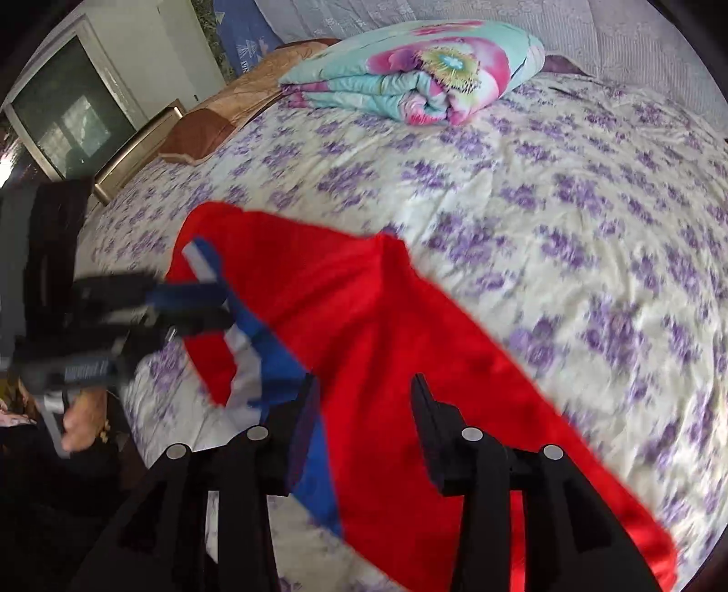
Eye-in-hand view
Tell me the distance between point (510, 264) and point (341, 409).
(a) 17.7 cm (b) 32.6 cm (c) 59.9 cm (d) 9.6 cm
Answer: (a)
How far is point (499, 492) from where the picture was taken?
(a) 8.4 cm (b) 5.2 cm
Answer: (b)
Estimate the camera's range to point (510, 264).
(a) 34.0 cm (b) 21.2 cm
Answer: (b)
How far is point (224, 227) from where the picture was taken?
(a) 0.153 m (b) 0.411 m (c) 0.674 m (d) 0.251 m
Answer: (d)
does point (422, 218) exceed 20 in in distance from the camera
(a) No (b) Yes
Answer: (a)
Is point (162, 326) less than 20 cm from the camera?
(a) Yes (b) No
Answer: (a)
